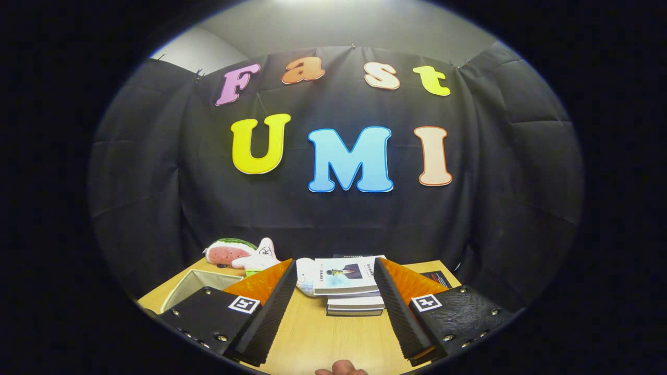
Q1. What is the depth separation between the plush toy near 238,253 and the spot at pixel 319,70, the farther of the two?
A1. Approx. 94 mm

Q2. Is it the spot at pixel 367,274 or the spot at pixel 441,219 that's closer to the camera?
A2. The spot at pixel 367,274

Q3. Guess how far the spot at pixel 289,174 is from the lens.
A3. Approx. 733 mm

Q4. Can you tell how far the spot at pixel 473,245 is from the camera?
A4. Approx. 698 mm

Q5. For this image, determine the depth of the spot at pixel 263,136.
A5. Approx. 721 mm

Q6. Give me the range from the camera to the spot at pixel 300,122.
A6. Approx. 709 mm

